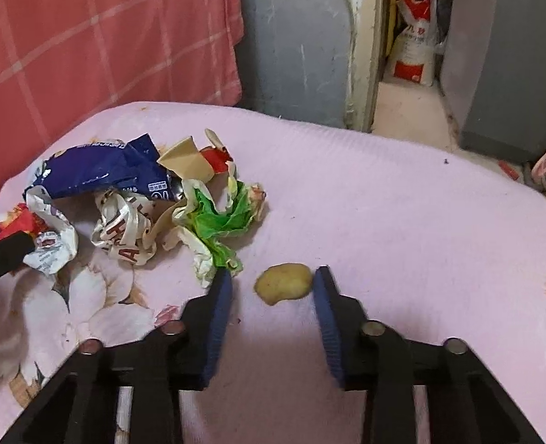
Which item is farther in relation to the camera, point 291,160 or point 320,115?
point 320,115

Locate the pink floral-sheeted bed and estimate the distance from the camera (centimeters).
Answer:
[410,216], 13.8 centimeters

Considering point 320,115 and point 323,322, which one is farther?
point 320,115

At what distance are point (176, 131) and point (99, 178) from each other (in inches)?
3.64

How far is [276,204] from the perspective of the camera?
15.3 centimetres

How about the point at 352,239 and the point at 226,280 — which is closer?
the point at 226,280

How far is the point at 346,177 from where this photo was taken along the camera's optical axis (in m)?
0.16

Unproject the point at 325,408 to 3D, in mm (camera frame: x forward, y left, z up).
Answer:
(88, -20, -70)

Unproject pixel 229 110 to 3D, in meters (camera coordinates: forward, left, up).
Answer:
(0.216, 0.036, 0.090)

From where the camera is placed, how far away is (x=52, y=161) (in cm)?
14.2

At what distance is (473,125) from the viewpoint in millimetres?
775

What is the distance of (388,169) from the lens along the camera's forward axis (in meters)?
0.16

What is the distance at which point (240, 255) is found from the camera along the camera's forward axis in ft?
0.45

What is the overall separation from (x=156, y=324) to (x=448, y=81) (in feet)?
4.31

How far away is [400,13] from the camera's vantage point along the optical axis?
3.169 ft

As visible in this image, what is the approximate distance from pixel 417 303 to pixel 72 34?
1.180 ft

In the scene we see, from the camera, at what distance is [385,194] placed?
149 mm

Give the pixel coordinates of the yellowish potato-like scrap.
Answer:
(284, 283)

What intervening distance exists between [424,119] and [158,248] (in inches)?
46.27
